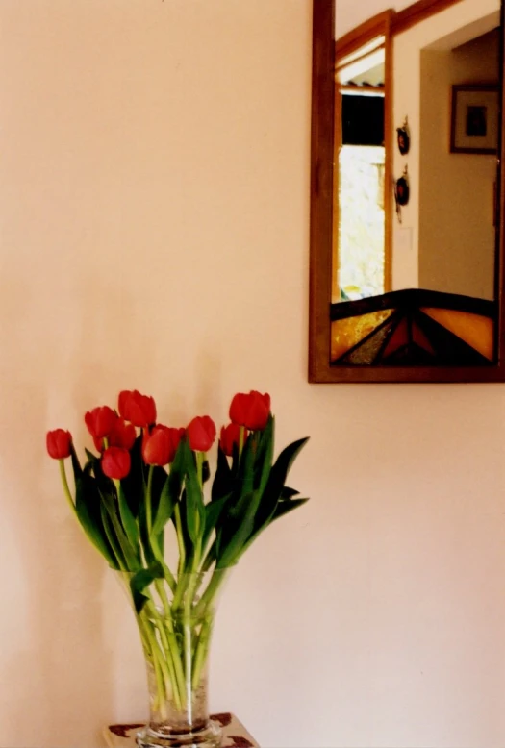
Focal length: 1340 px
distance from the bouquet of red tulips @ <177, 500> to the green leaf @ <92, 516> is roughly 0.4 feet
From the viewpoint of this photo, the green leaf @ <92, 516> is 5.9 feet away.
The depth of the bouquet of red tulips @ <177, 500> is 5.8 feet.
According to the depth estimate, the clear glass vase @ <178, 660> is 5.9 feet from the camera.
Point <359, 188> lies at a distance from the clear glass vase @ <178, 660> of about 2.5 feet.
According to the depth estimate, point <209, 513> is 5.9 feet from the camera.
